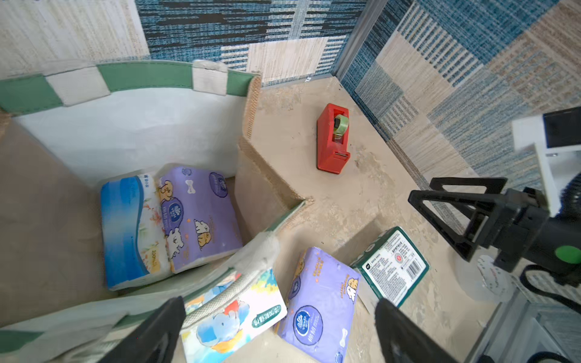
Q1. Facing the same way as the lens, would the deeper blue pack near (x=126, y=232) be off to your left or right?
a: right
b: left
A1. b

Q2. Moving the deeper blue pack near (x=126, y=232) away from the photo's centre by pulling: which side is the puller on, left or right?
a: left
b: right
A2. a

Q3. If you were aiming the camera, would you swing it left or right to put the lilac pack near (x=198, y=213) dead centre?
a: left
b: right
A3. a

